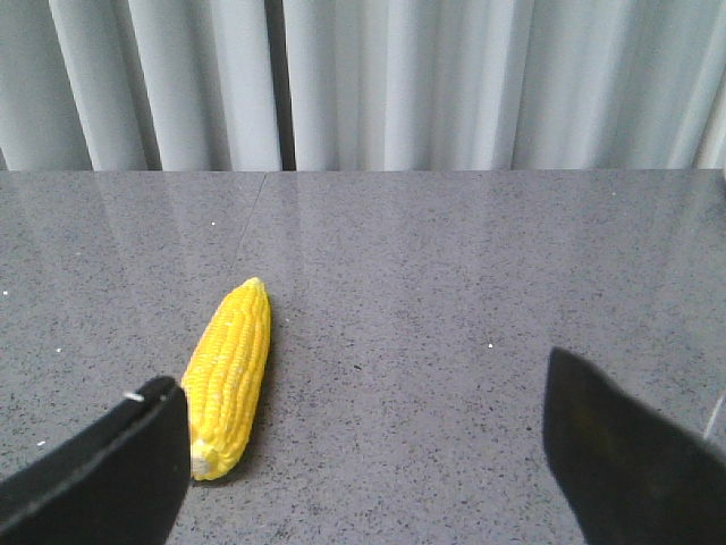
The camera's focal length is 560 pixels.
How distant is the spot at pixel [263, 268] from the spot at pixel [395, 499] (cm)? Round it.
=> Around 27 cm, point to point.
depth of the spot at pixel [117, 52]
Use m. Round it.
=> 0.66 m from the camera.
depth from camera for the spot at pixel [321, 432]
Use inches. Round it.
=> The spot at pixel [321, 432] sits about 14 in away.
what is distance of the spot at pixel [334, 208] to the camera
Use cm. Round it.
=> It's 63 cm away.
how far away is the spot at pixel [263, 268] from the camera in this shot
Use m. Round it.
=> Looks like 0.53 m.
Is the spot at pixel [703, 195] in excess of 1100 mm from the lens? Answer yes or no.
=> no
